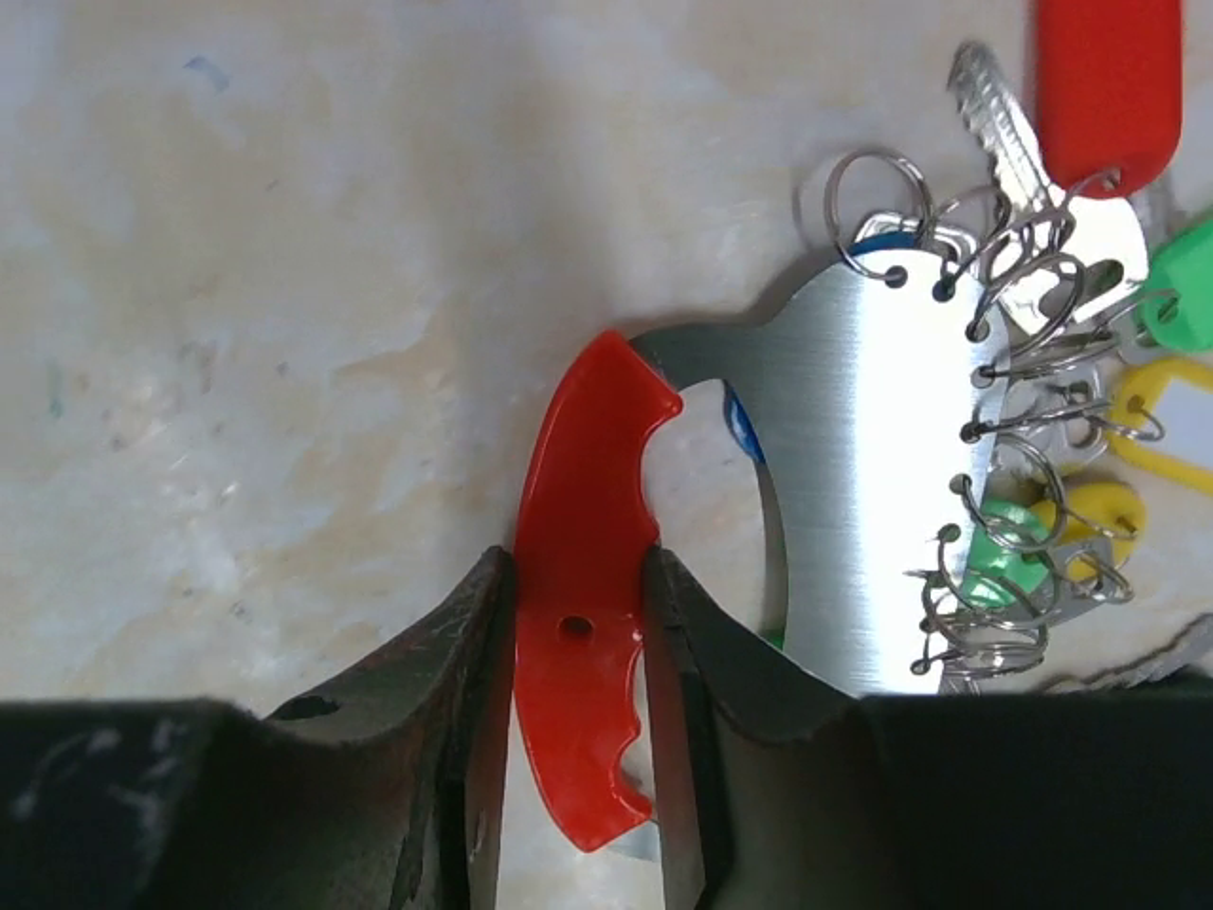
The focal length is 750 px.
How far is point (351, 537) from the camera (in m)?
0.149
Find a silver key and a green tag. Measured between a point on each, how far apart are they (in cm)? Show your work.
Silver key: pixel (1105, 236), depth ~ 13.4 cm
Green tag: pixel (1177, 321), depth ~ 13.7 cm
Gap across the image ~ 2.2 cm
Depth gap = 13.7 - 13.4 = 0.3 cm
Straight-line distance = sqrt(gap across the image**2 + depth gap**2) = sqrt(2.2**2 + 0.3**2) = 2.2 cm
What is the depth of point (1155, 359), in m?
0.144
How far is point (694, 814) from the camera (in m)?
0.074
